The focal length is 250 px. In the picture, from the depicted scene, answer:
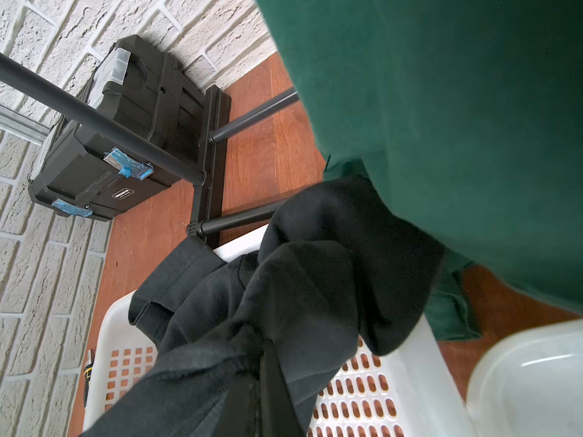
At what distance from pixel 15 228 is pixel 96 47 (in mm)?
430

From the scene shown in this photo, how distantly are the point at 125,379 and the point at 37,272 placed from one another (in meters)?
0.48

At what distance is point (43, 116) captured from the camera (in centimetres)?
53.2

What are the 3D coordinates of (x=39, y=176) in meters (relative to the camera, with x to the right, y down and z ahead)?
(-0.522, -0.080, 0.440)

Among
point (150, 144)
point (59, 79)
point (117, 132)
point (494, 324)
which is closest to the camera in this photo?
point (494, 324)

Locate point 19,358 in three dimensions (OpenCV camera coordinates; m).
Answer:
(-0.585, 0.282, 0.454)

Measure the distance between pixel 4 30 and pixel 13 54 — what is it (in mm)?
45

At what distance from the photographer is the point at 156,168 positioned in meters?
0.42

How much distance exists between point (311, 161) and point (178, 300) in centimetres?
22.0

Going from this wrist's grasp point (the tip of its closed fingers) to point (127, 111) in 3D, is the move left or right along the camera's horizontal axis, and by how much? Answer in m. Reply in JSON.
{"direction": "left", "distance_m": 0.234}

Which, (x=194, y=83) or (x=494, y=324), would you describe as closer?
(x=494, y=324)

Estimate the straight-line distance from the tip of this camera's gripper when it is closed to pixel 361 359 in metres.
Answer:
0.14

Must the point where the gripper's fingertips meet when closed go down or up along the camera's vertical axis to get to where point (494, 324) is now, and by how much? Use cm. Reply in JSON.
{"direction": "down", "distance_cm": 2.2}

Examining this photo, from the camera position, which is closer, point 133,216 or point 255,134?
point 255,134

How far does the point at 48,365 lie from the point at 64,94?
23.84 inches

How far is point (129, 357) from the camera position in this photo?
27.7 cm

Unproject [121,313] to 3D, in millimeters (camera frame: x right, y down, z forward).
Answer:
(-209, 109, 276)

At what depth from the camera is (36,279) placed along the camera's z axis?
0.50 m

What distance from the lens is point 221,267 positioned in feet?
0.72

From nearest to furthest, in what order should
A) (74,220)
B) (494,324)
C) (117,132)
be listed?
(494,324), (117,132), (74,220)

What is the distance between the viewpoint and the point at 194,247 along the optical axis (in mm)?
225

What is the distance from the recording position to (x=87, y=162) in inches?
15.15

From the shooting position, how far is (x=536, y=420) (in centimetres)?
17.9

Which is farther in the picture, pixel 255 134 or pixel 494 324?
pixel 255 134

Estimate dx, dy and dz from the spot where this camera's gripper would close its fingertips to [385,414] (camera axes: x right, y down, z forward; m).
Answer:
(0.077, 0.079, 0.090)

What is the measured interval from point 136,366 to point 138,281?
0.23 m

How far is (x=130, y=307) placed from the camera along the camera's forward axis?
233 mm
